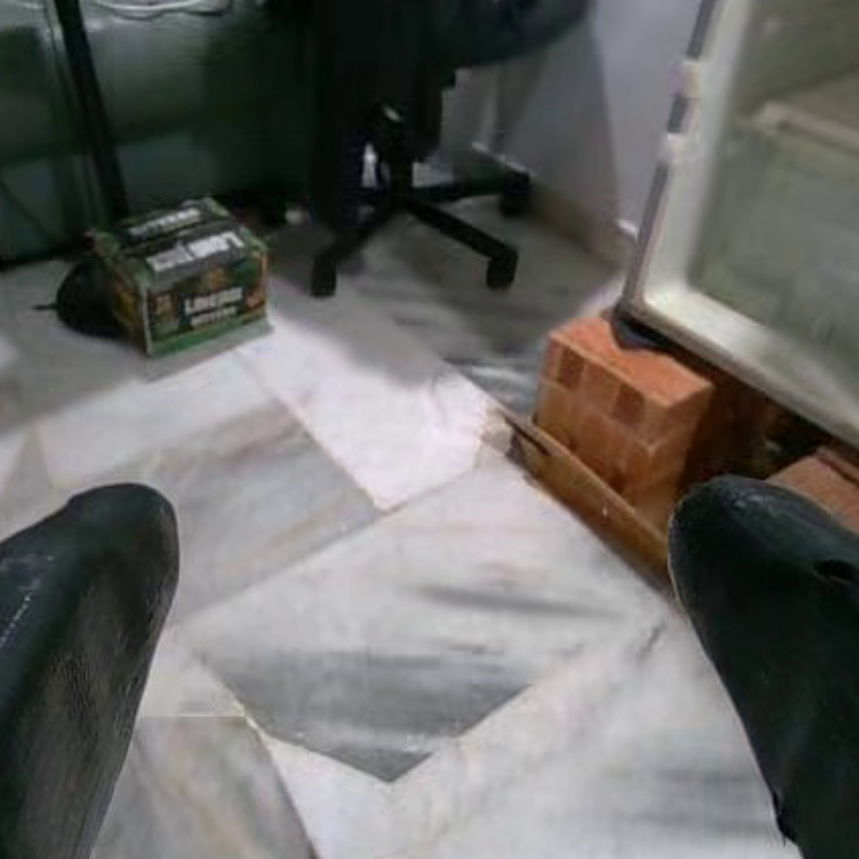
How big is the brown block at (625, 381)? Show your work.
True span ~ 21.2 cm
Edge pixels: (551, 338), (697, 423)
Apparent span = sqrt((697 - 551)**2 + (423 - 338)**2) = 169 px
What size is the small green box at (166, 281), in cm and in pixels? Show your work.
True span ~ 25.6 cm
Edge pixels: (112, 299), (265, 249)
Apparent span = sqrt((265 - 112)**2 + (299 - 249)**2) = 161 px
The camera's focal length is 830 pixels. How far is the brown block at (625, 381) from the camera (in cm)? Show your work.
Distance from the camera = focal length * true span / apparent span = 830 * 21.2 / 169 = 104.1 cm
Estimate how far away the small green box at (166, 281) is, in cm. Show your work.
Distance from the camera = focal length * true span / apparent span = 830 * 25.6 / 161 = 132.0 cm
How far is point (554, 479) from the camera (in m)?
1.133
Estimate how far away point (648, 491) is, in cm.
107.5
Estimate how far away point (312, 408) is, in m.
1.256
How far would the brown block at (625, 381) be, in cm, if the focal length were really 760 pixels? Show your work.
Distance from the camera = focal length * true span / apparent span = 760 * 21.2 / 169 = 95.3 cm
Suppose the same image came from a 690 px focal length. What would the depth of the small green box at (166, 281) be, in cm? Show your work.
Distance from the camera = focal length * true span / apparent span = 690 * 25.6 / 161 = 109.7 cm
